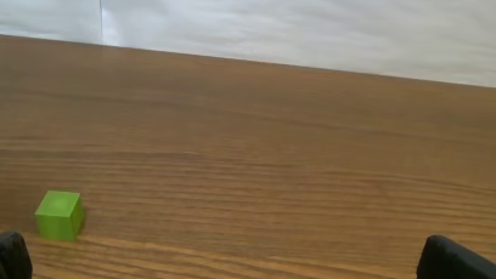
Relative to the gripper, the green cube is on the left.
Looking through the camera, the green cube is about 30.3 cm away.
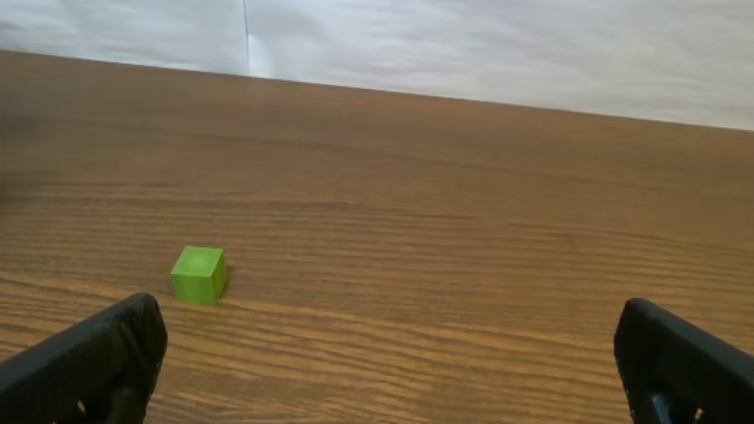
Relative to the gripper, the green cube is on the left.
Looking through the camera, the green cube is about 30.3 cm away.
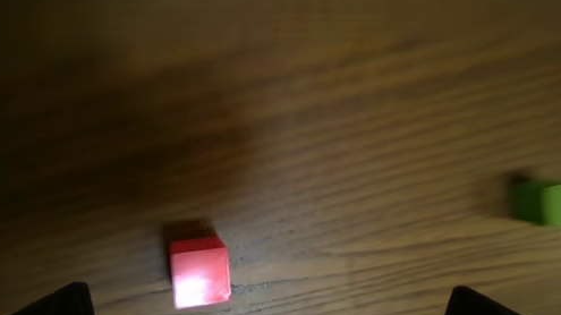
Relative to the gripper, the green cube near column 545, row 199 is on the right.
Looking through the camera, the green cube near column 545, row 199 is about 22.8 cm away.
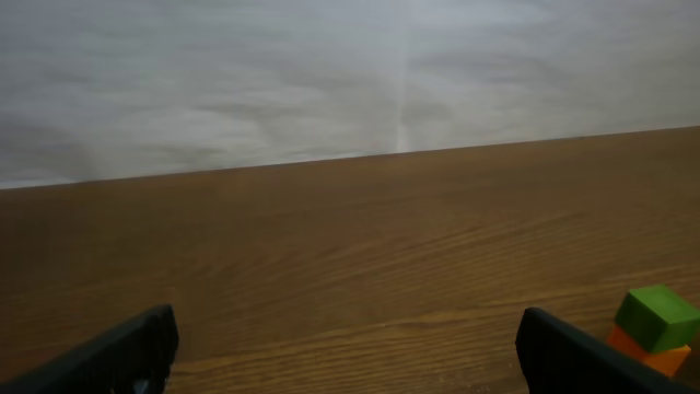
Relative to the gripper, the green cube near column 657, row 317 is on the right.
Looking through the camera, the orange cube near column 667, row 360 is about 21.9 cm away.
